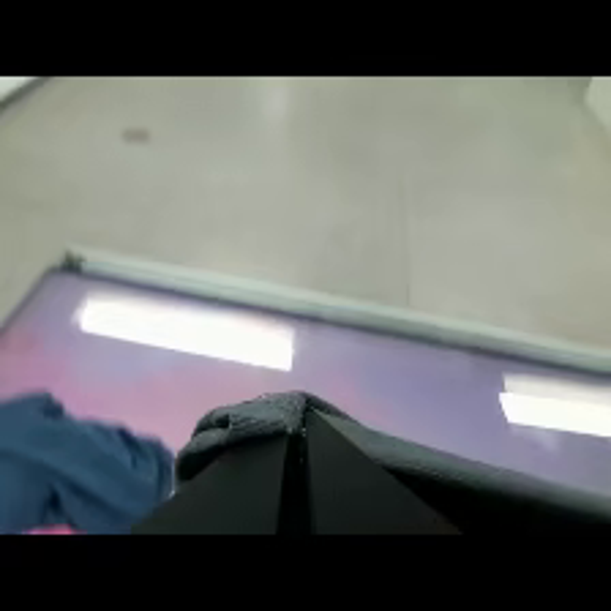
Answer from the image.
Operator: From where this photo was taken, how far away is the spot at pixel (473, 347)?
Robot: 1.106 metres
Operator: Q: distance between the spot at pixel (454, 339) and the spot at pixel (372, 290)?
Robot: 0.171 metres
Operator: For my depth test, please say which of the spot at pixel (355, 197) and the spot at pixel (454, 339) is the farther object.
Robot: the spot at pixel (355, 197)
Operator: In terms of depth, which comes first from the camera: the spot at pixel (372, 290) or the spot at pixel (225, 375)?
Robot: the spot at pixel (225, 375)
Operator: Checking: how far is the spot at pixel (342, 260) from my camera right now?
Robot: 1.247 metres
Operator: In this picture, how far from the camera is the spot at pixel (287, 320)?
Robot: 1.097 metres
